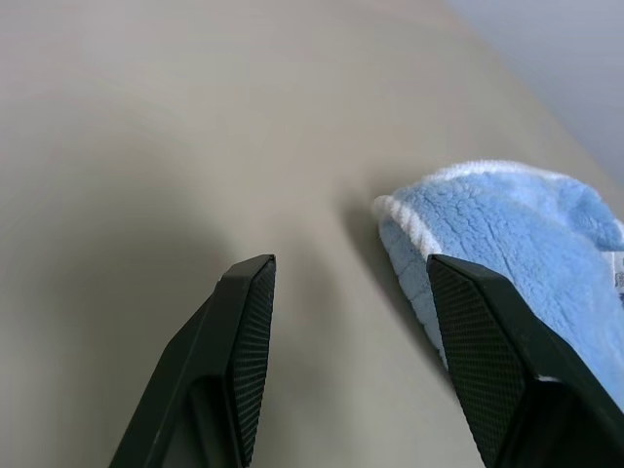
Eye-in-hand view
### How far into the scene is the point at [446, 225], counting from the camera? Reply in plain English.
Approximately 15.2 cm.

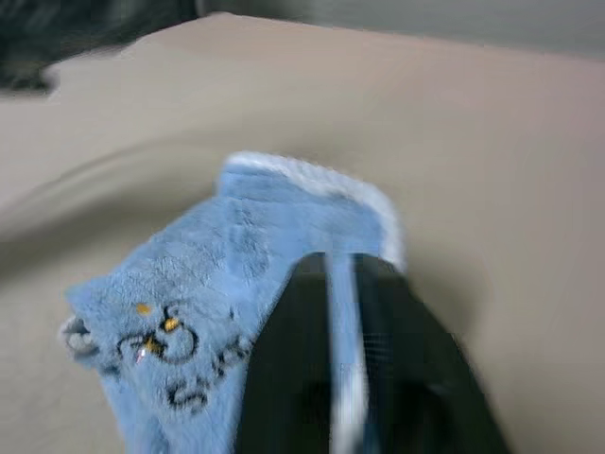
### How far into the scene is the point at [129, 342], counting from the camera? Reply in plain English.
Approximately 15.7 cm.

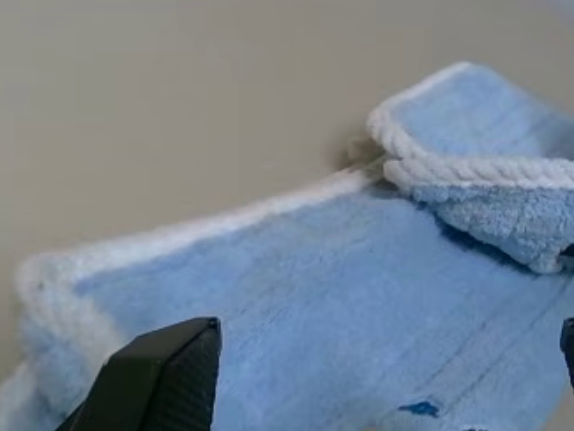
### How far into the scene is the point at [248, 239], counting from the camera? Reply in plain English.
Approximately 20.9 cm.

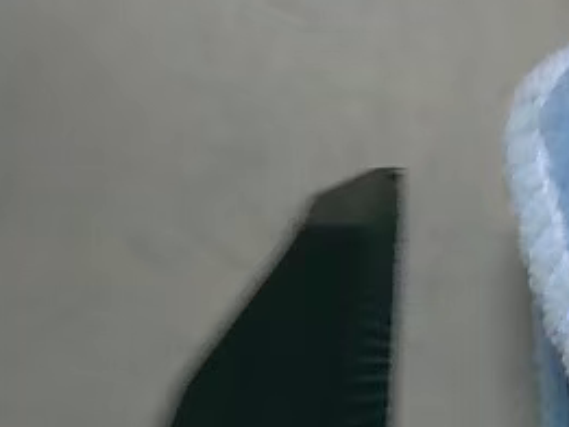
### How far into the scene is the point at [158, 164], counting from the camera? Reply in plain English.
Approximately 18.1 cm.

